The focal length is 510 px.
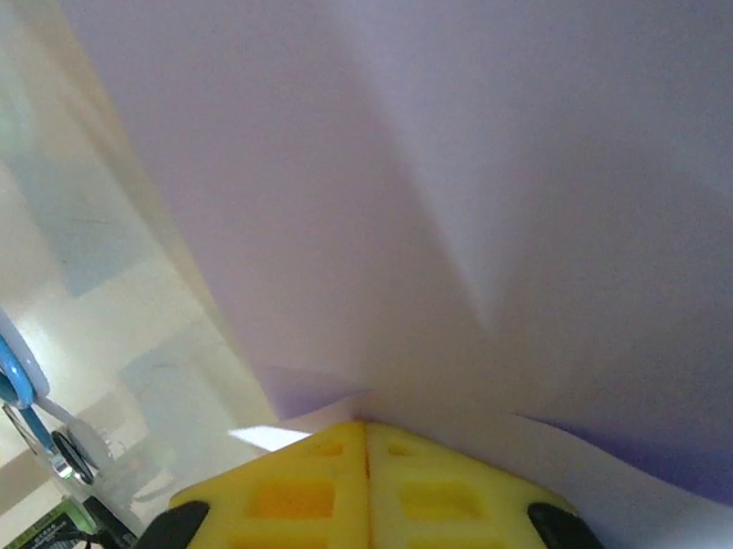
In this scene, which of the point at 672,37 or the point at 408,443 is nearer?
the point at 672,37

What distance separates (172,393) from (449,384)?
0.112 meters

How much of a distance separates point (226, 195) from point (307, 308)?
0.075ft

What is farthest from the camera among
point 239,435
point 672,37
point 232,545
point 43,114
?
point 239,435

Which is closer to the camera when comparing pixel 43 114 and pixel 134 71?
pixel 134 71

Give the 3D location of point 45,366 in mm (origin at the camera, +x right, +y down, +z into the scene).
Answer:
(-179, 51, 278)

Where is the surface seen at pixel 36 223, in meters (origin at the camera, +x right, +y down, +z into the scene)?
(-0.103, -0.016, 0.155)

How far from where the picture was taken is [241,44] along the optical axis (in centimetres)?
6.3

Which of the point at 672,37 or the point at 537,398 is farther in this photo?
the point at 537,398

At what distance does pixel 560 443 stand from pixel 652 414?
0.013 meters

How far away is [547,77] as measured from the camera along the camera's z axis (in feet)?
0.142

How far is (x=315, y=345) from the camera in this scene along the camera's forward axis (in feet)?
0.290

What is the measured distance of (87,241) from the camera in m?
0.134

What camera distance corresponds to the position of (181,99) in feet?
0.251

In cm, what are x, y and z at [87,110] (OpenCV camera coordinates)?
(-5.5, -3.2, 9.7)

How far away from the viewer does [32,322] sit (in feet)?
0.783

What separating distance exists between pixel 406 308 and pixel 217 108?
1.56 inches

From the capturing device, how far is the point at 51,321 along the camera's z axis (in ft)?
0.694

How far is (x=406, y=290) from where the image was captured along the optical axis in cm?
6.8

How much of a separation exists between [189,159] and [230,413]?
0.239 ft

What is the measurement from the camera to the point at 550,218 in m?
0.050

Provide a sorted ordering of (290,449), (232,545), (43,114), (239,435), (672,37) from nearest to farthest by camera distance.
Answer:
1. (672,37)
2. (232,545)
3. (290,449)
4. (43,114)
5. (239,435)

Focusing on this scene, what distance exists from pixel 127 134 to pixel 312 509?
0.073 m
